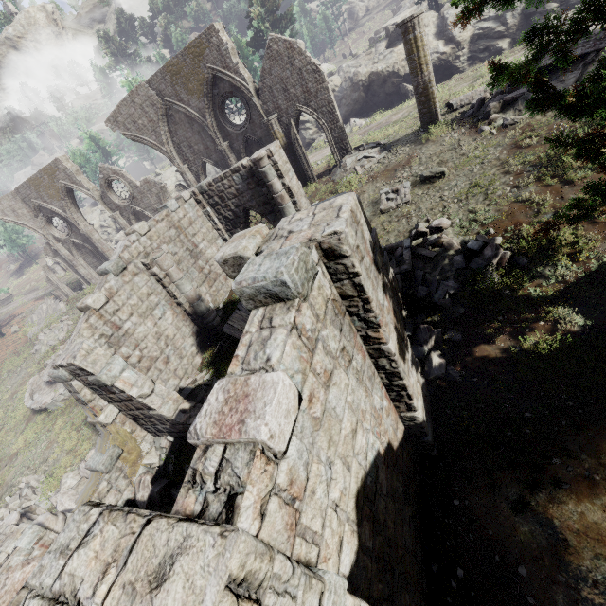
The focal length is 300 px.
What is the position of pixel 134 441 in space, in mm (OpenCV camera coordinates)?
(-5894, 4864, 10625)

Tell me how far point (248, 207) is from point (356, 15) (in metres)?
94.0

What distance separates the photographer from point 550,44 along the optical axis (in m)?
3.48

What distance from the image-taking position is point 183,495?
2225mm

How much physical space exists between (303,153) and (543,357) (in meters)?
17.3

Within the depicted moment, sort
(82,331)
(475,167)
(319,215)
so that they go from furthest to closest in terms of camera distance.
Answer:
1. (475,167)
2. (82,331)
3. (319,215)

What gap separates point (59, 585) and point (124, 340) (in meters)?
10.8

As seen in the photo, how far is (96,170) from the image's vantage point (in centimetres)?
5128

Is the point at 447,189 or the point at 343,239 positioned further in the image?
the point at 447,189

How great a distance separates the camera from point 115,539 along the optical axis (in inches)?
63.3

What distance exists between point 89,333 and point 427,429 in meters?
10.4

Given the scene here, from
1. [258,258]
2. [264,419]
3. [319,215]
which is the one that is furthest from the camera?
[319,215]

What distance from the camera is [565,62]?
315 cm

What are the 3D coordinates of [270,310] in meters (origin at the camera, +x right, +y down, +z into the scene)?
(-0.35, 0.08, 3.27)

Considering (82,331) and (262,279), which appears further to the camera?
(82,331)

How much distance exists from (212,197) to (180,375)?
29.1ft

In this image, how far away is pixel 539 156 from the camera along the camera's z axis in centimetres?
1078

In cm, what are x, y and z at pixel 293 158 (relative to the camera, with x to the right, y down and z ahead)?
(-64, -930, 1952)

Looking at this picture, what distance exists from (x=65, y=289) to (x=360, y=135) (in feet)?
103

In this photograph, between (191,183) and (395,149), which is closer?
(395,149)

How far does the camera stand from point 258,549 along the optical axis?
1.45 meters

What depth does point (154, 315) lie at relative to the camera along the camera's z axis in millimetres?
12258

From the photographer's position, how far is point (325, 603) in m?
1.87
